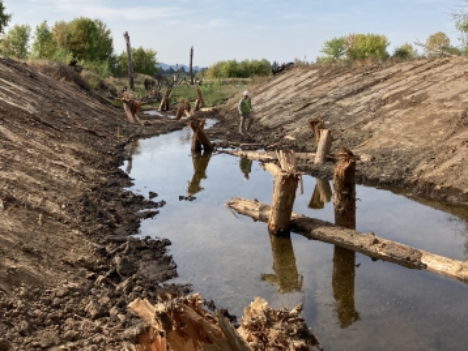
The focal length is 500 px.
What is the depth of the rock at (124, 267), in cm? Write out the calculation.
Edges: (114, 266), (135, 267)
Actual span ≈ 34.0 cm
Span in the image = √((135 − 114)² + (267 − 266)²) = 21 px
Distance from the camera = focal length × actual span / span in the image = 500 × 34.0 / 21 = 809.5 cm
